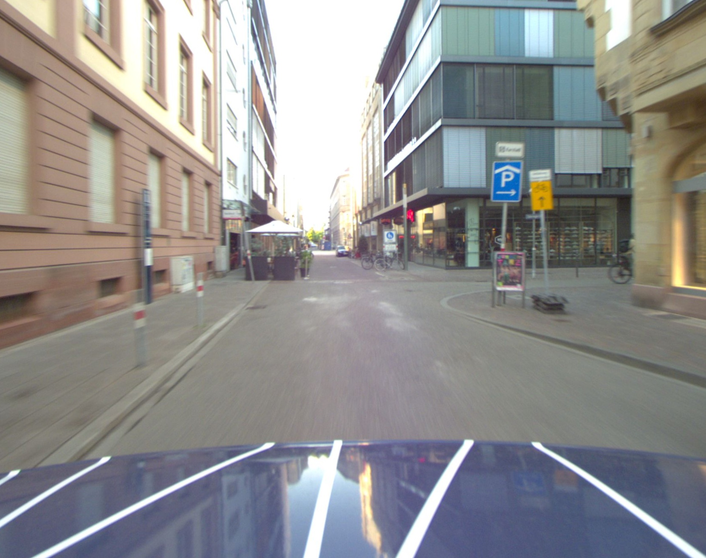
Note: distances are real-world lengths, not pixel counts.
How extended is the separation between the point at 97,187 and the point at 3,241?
310 cm

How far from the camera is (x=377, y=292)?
12544 millimetres

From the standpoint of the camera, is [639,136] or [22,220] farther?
[639,136]

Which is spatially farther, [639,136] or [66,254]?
[639,136]

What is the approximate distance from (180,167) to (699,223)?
44.1ft

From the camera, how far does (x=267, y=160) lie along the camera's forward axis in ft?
114

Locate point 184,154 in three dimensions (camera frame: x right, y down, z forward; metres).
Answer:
(-5.74, -4.25, 12.59)

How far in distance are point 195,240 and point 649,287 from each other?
1330 centimetres

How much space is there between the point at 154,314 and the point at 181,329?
1.80 metres

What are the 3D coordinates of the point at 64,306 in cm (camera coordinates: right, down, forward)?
(-502, 46, 655)

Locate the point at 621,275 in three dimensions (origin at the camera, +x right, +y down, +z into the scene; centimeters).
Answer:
(902, -18, 1349)

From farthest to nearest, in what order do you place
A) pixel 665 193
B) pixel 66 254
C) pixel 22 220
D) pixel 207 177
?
pixel 207 177 → pixel 665 193 → pixel 66 254 → pixel 22 220

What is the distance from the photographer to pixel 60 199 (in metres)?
6.40

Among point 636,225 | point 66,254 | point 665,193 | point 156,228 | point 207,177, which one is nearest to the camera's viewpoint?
point 66,254

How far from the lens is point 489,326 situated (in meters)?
7.42

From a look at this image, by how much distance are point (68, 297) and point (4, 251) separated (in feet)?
5.21

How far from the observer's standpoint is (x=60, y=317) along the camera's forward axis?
644 centimetres

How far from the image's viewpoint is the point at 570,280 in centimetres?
1629

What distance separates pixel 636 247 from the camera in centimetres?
850

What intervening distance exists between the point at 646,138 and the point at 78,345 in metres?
11.4

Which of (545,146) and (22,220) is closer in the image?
(22,220)

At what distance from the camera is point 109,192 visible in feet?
27.4

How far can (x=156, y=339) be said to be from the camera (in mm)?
6600
